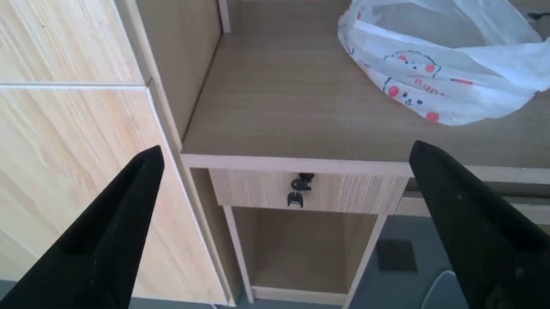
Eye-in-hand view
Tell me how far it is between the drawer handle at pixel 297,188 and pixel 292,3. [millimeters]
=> approximately 416 millimeters
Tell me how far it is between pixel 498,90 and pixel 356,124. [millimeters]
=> approximately 171 millimeters
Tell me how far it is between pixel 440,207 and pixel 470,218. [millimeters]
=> approximately 16 millimeters
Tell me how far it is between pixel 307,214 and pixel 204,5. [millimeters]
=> approximately 656 millimeters
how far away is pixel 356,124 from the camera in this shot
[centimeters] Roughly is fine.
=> approximately 48 centimeters
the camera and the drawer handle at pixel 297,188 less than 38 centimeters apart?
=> no
